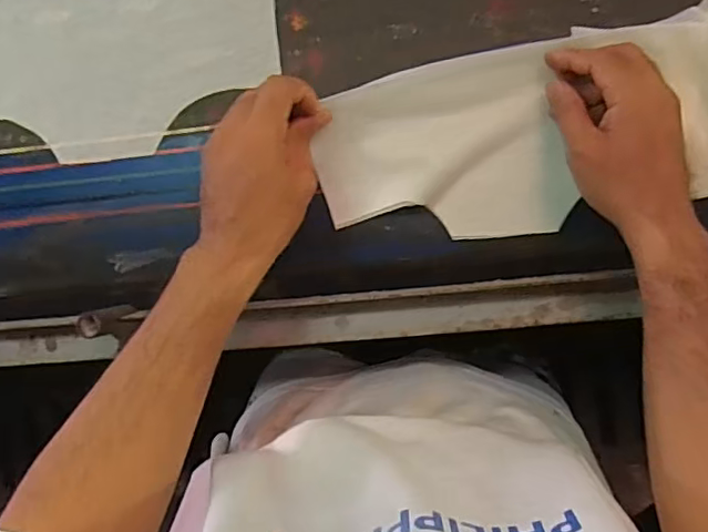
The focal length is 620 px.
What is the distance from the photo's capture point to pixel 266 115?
0.409 m

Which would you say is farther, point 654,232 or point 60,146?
point 60,146

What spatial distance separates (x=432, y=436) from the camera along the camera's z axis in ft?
1.416

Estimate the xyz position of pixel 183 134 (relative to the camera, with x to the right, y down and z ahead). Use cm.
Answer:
(-14.2, -10.9, 51.7)

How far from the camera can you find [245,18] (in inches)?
19.61

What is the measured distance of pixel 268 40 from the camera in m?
0.499

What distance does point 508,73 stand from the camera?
18.41 inches

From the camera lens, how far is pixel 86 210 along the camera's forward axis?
20.86 inches

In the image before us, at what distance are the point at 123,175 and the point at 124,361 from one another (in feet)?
0.629

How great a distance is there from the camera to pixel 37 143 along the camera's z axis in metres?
0.529

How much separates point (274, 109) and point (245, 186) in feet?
0.180

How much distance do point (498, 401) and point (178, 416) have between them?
0.965 feet

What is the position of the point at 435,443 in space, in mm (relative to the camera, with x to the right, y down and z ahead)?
(55, 120, 419)

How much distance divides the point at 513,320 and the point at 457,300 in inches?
1.94

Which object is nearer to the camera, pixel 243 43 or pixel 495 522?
pixel 495 522

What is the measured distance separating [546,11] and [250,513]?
41.4 centimetres

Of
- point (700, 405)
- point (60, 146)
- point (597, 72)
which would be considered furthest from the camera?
point (60, 146)

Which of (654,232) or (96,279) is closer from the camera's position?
(654,232)

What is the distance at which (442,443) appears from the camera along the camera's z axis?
420 mm

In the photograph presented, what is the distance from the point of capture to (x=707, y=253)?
1.346 ft

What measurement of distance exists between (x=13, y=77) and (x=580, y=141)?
1.513 ft

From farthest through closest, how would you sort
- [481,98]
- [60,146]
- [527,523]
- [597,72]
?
[60,146]
[481,98]
[597,72]
[527,523]

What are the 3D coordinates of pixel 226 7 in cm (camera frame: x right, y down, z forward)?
(-10.2, -20.8, 49.8)
